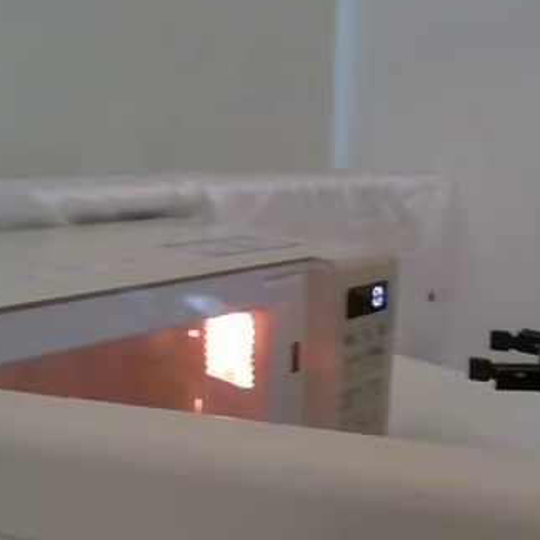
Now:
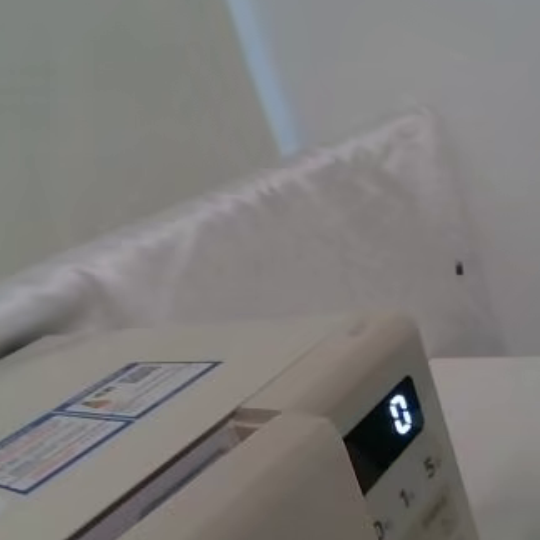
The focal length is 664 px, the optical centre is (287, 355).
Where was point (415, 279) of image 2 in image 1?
[398, 290]
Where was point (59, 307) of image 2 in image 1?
[181, 204]
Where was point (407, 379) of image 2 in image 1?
[385, 281]
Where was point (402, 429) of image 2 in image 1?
[375, 303]
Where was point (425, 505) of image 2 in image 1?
[373, 345]
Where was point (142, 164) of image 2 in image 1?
[241, 137]
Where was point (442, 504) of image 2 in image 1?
[381, 351]
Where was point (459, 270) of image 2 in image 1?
[430, 297]
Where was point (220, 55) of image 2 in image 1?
[317, 82]
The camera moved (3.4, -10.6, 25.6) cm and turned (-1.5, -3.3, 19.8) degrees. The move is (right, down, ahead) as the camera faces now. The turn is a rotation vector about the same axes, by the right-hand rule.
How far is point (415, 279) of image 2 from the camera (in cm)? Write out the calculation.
In image 1: (398, 290)
Lens distortion: small
Without the rotation = (398, 290) rotated by (1.5, 3.3, -19.8) degrees = (405, 231)
Parallax in y = 231 - 279 = -48 px
Pixels from centre = 231 - 355 = -124 px
Depth = (focal length * move down - pixels from centre * move ahead) / parallax = (664 * (-10.6) - (-124) * 25.6) / (-48) = (-7038.4 - (-3174.4)) / (-48) = -3864 / (-48) = 80.5 cm
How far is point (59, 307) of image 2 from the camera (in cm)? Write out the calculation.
In image 1: (181, 204)
Lens distortion: small
Without the rotation = (181, 204) rotated by (1.5, 3.3, -19.8) degrees = (171, 226)
Parallax in x = 171 - 59 = 112 px
Pixels from centre = 171 - 287 = -116 px
Depth = (focal length * move right - pixels from centre * move ahead) / parallax = (664 * 3.4 - (-116) * 25.6) / 112 = (2257.6 - (-2969.6)) / 112 = 5227.2 / 112 = 46.7 cm
